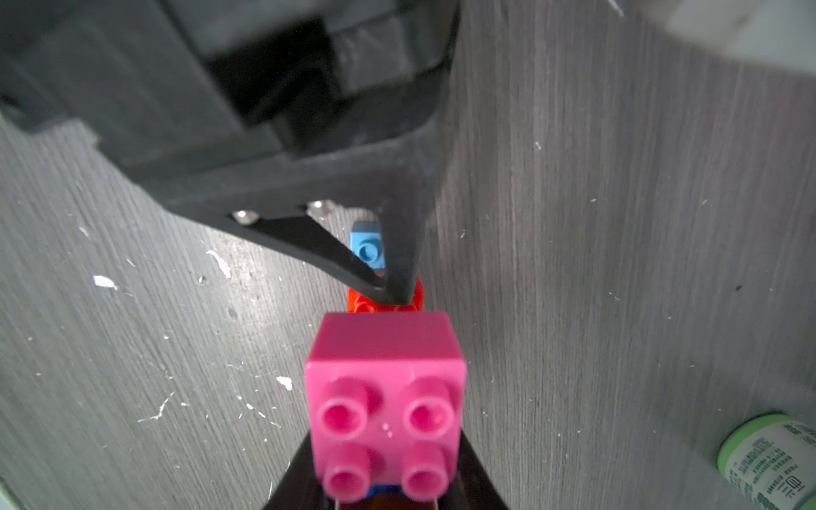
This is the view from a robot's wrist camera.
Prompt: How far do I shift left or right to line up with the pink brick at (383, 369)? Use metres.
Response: Left by 0.003 m

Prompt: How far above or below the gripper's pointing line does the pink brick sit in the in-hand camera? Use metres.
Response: Up by 0.044 m

